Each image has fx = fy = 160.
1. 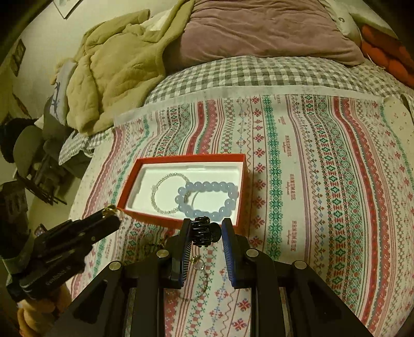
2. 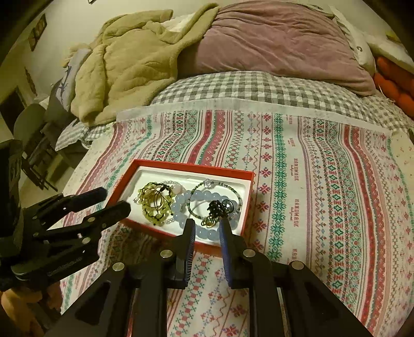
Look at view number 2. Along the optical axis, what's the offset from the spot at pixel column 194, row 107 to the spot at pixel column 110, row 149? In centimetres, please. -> Roughly 6.7 centimetres farther from the camera.
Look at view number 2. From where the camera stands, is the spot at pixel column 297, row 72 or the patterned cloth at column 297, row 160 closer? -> The patterned cloth at column 297, row 160 is the nearer one.
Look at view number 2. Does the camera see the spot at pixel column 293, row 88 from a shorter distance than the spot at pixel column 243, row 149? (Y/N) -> N
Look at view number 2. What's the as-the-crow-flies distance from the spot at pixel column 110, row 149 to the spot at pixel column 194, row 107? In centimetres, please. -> Roughly 27.5 centimetres.
